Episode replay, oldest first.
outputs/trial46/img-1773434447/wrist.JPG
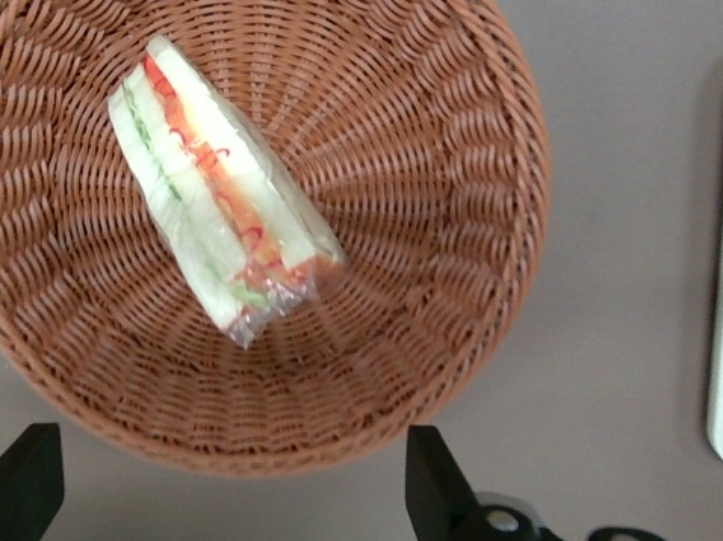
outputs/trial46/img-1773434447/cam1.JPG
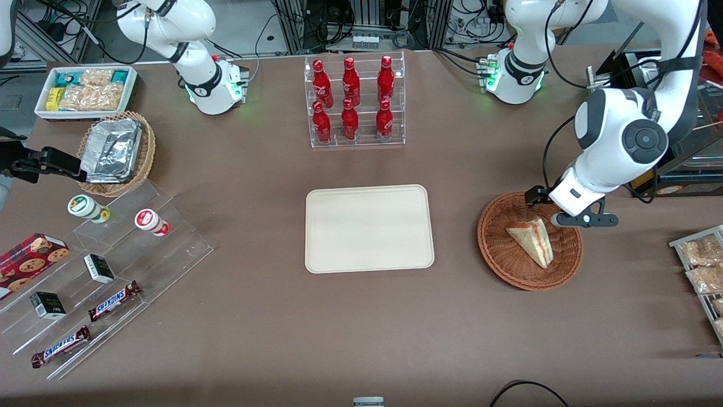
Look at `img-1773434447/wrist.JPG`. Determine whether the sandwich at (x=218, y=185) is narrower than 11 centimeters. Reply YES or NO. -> YES
